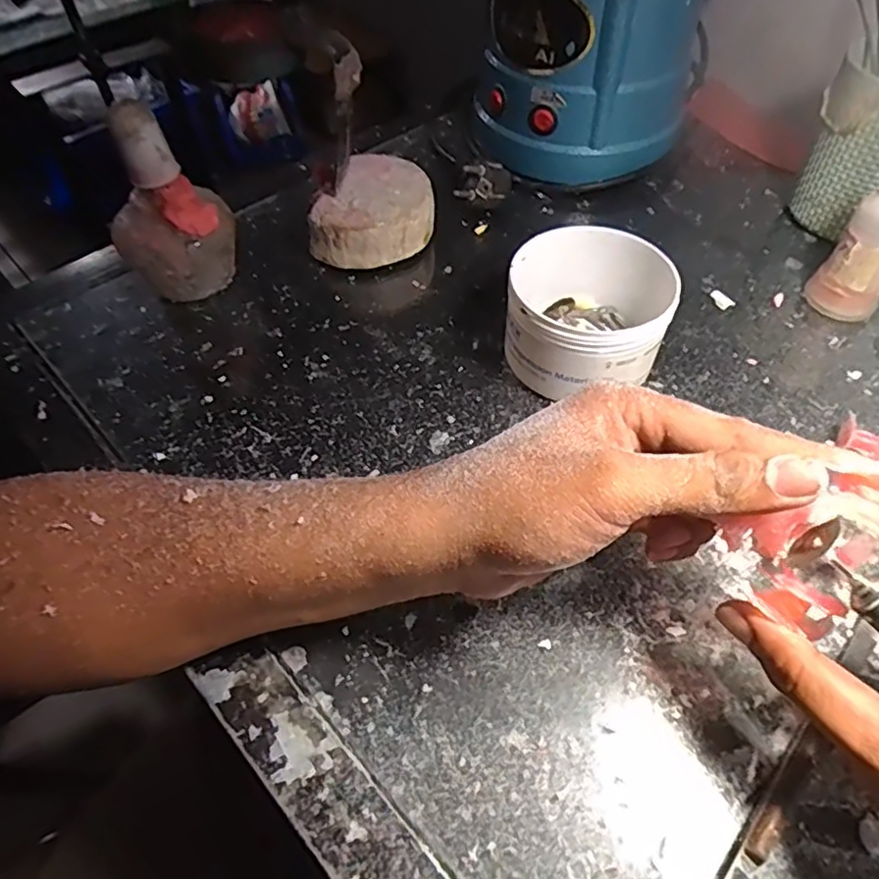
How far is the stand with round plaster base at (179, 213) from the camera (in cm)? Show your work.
Edges: (108, 114), (235, 272)
True size ≈ 12.9 cm
Size in pixels = √((235 - 108)² + (272 - 114)²) = 203 px
Focal length ≈ 630 px
Depth = focal length · true size / size in pixels = 630 · 12.9 / 203 = 40.0 cm
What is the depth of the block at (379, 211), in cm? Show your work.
Edges: (308, 214), (435, 213)
True size ≈ 9.2 cm
Size in pixels = √((435 - 308)² + (214 - 213)²) = 127 px
Depth = focal length · true size / size in pixels = 630 · 9.2 / 127 = 45.6 cm
